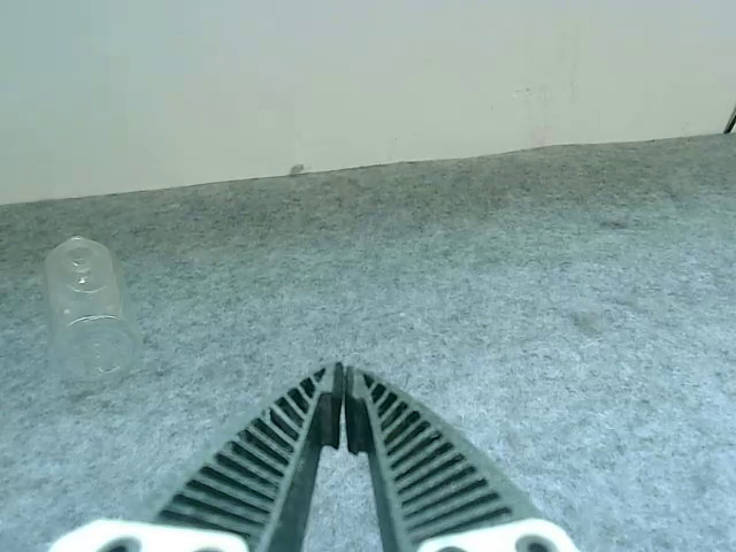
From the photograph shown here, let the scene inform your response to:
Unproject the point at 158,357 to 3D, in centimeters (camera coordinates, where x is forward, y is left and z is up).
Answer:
(27.7, 11.9, -4.3)

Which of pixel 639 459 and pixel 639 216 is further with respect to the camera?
pixel 639 216

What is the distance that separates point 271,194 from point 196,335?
0.157 m

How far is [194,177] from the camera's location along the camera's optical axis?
42.7 cm

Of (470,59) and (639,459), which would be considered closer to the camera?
(639,459)

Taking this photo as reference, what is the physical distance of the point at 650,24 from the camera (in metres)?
0.402

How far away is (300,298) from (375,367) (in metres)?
0.073

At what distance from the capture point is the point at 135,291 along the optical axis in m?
0.322

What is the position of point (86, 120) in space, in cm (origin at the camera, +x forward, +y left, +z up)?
(38.9, 22.0, 11.7)

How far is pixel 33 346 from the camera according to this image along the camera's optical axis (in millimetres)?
287

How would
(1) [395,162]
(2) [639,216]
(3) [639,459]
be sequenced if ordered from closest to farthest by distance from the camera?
(3) [639,459], (2) [639,216], (1) [395,162]

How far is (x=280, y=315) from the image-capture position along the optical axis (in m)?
0.299

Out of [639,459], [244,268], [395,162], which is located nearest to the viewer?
[639,459]

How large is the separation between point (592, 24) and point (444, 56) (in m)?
0.115

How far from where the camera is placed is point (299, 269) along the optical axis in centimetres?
33.3

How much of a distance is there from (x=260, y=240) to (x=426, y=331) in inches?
5.68

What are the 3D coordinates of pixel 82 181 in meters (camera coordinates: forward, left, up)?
(0.416, 0.239, 0.076)

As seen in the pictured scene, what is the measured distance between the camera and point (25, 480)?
0.222 m

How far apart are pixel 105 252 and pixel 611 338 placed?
29.4 cm

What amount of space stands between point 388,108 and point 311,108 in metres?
0.061

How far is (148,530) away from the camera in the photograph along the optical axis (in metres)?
0.069

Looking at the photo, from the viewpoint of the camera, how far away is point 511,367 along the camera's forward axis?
26.1cm

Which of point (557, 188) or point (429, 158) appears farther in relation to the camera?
point (429, 158)
